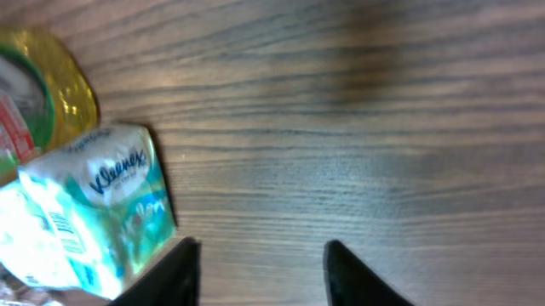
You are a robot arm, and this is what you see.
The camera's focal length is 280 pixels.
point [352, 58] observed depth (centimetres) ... 10.9
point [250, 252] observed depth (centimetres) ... 17.4
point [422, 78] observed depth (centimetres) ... 10.7
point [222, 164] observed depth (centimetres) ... 14.6
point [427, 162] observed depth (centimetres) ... 12.3
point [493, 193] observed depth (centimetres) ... 12.3
